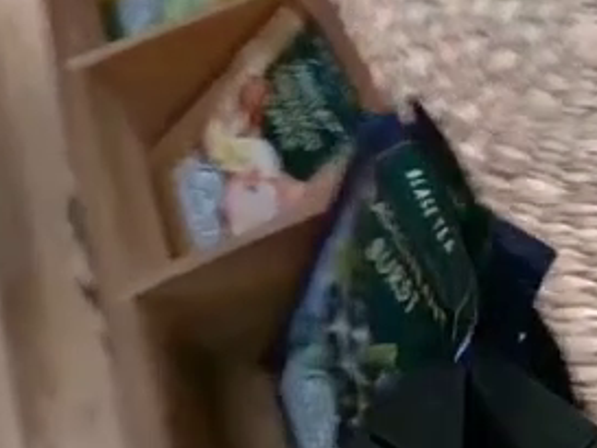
> Tell me the distance between the camera and the dark tea bag at 392,280. Report lengths in centimeters.
about 13.1 centimeters
> closest to cam between the tray at 103,182 and pixel 552,40?
the tray at 103,182
> I need to know: is pixel 512,307 nearer the camera than pixel 92,320 is?
yep
> Pixel 169,390 closer than 6 centimeters to the lens?
nope
> Estimate the camera's range to pixel 495,33. Report lengths in centimeters.
about 23.7 centimeters
> How far away from the viewer does pixel 403,46 sit? Report lengths in centimeters.
about 24.6 centimeters
> How far from the camera would you say pixel 97,440 is? Report lengths in centimeters.
about 20.7 centimeters
> Length of the straight line joining the dark tea bag at 392,280 and the tray at 103,182? Report lengths in centimeters.
about 8.6 centimeters
